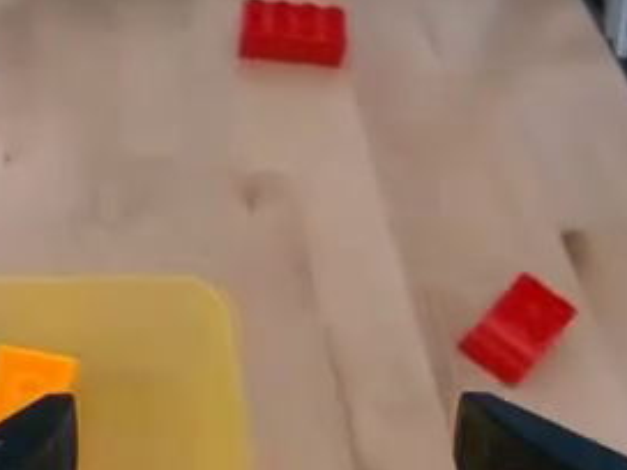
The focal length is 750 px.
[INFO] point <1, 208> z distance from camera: 14 inches
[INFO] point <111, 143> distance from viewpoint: 16 inches
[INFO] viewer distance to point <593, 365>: 15 inches
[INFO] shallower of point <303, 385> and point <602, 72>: point <303, 385>
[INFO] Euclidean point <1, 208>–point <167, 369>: 5 inches
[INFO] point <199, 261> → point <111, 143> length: 3 inches
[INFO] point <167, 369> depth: 13 inches
